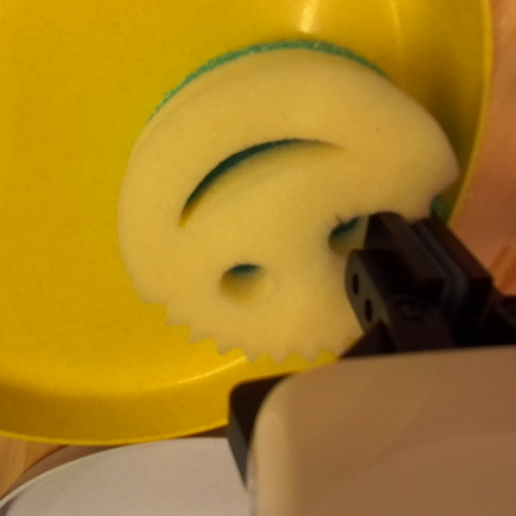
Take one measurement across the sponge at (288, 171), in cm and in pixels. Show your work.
True span ≈ 9.5 cm
Opposite edges: (189, 331), (356, 63)
Apparent span = √((356 − 189)² + (331 − 63)²) = 316 px
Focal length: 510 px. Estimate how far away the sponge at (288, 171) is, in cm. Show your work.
Depth = focal length × true span / apparent span = 510 × 9.5 / 316 = 15.3 cm
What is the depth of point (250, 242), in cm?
15.2
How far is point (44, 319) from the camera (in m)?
0.21
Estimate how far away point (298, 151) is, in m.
0.14
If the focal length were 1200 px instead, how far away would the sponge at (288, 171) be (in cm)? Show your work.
Depth = focal length × true span / apparent span = 1200 × 9.5 / 316 = 36.1 cm
